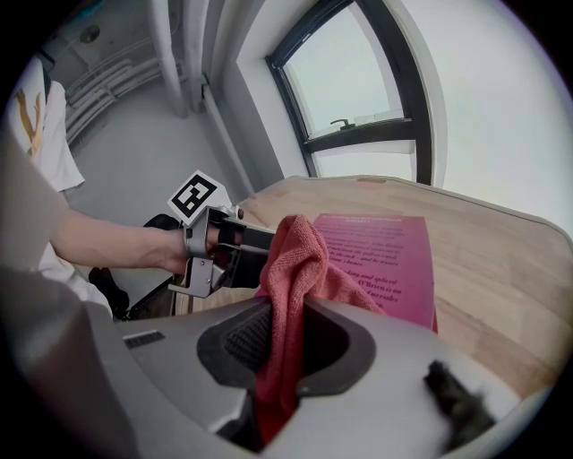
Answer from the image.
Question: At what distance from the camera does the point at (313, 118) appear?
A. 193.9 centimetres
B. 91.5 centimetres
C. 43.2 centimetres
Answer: B.

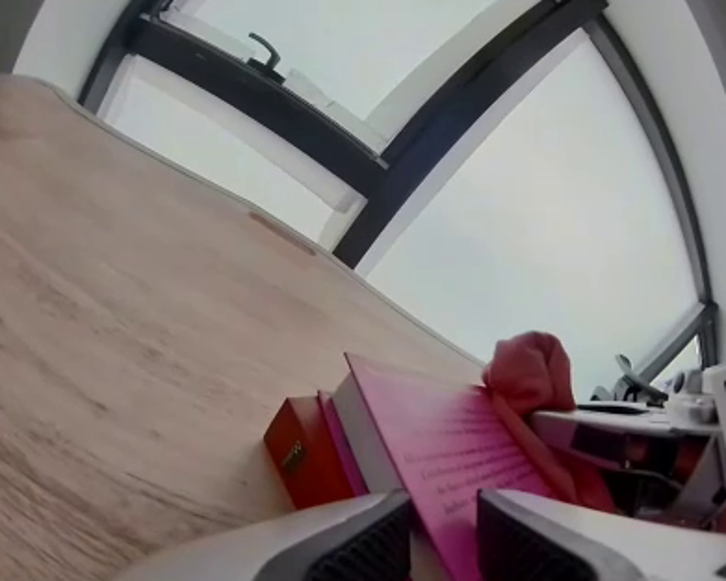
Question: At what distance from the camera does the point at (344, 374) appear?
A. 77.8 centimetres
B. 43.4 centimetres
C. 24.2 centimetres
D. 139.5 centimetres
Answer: C.

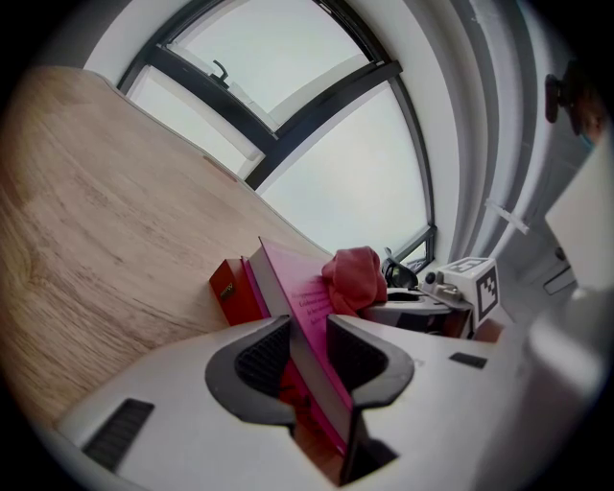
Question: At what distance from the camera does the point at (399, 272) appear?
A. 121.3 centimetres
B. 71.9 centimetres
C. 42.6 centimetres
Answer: B.

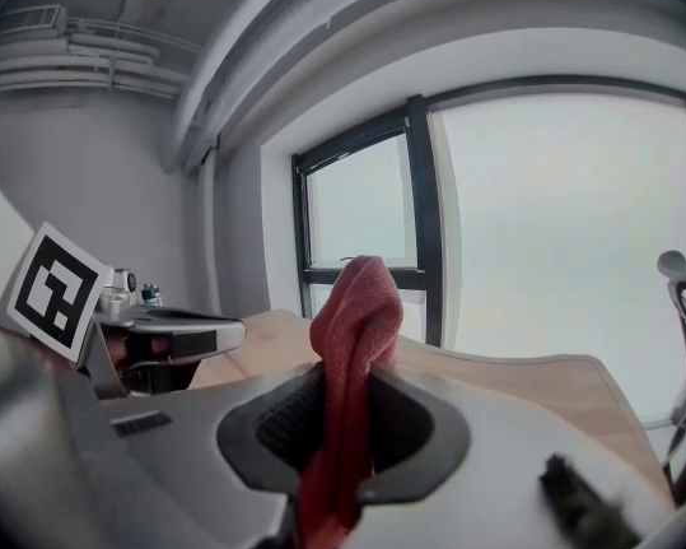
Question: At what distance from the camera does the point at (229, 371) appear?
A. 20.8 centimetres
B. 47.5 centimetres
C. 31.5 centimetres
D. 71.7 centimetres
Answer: B.

